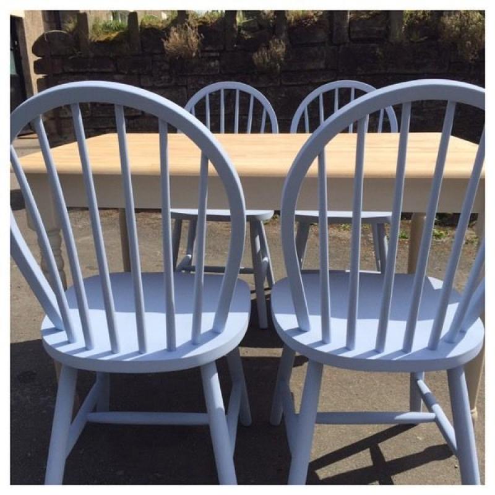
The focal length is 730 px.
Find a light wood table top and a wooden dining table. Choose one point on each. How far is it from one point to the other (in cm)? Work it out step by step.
Light wood table top: at (265, 154), depth ~ 216.2 cm
Wooden dining table: at (262, 180), depth ~ 193.7 cm
Difference in the image plane ~ 10.0 cm
Depth difference = 216.2 - 193.7 = 22.5 cm
Total distance = sqrt(difference in the image plane**2 + depth difference**2) = sqrt(10.0**2 + 22.5**2) = 24.6 cm
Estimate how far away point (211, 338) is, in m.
1.805
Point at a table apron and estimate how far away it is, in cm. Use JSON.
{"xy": [263, 192], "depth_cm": 194.4}
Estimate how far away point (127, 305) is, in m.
1.963
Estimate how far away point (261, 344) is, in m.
2.763
